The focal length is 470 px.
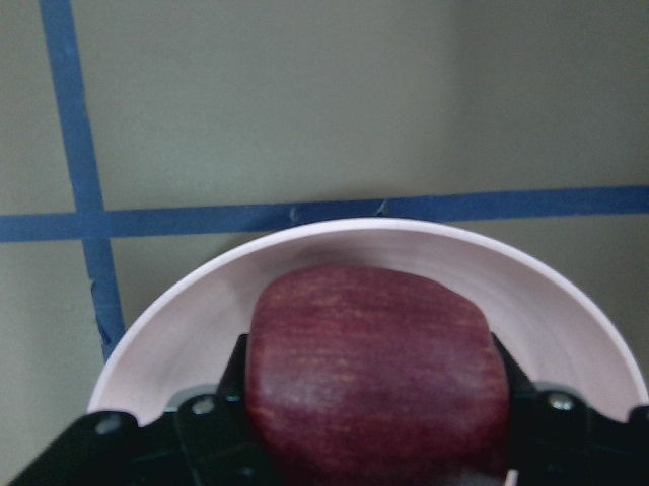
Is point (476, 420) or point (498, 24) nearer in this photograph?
point (476, 420)

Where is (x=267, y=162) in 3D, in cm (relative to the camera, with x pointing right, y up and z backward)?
(-2.2, 2.7, -16.1)

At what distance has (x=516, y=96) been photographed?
0.512 feet

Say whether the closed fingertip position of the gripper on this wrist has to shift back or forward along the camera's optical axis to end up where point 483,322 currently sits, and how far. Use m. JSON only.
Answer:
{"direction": "back", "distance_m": 0.030}

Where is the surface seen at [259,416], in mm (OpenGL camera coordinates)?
(-17, -40, -108)

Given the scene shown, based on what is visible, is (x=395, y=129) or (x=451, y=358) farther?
(x=395, y=129)

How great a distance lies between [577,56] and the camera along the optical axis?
0.501 ft

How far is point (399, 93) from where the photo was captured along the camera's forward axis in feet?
0.51

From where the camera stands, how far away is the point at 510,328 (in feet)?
0.56

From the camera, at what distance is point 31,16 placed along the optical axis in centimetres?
14.7

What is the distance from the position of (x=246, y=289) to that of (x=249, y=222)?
24 millimetres

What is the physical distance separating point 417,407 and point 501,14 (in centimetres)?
12.2

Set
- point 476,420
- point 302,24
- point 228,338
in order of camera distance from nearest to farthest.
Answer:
point 476,420
point 302,24
point 228,338

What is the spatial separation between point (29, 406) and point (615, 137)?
0.785 ft

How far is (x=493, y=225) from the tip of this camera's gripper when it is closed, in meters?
0.06

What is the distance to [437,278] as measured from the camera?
162mm

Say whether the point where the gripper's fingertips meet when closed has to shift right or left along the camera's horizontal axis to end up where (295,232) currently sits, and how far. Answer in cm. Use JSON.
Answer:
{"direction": "left", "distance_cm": 2.2}

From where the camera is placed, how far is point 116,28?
0.488 ft

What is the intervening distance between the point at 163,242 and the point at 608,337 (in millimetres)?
152

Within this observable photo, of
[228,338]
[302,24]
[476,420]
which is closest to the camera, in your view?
[476,420]

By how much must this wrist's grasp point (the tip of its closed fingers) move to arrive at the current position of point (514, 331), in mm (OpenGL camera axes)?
(54, 6, -11)

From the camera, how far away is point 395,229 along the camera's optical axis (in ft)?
0.46

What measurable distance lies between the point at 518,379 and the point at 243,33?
129 millimetres

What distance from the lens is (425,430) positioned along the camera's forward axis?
106 mm

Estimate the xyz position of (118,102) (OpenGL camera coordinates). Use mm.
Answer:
(-70, 45, -155)

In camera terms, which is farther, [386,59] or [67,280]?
[67,280]

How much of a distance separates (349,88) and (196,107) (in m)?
0.05
